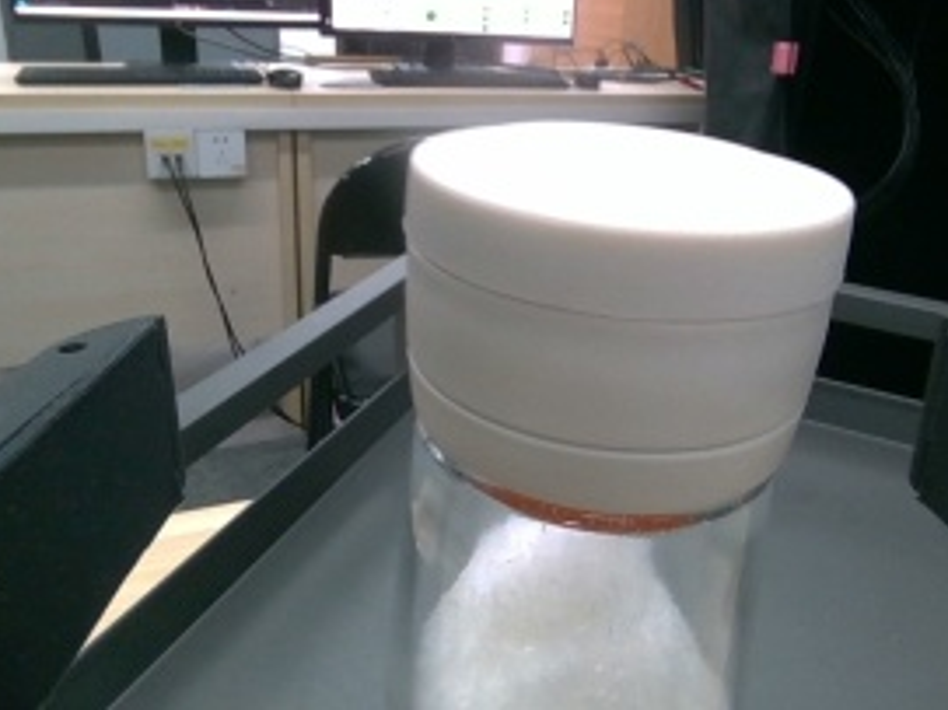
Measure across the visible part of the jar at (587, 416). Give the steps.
Physical size ≈ 5.1 cm
Edges: (418, 414), (796, 420)
Size in the image = √((796 − 418)² + (420 − 414)²) = 378 px
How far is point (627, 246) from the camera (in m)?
0.085
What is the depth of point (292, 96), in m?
1.391
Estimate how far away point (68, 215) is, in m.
1.324
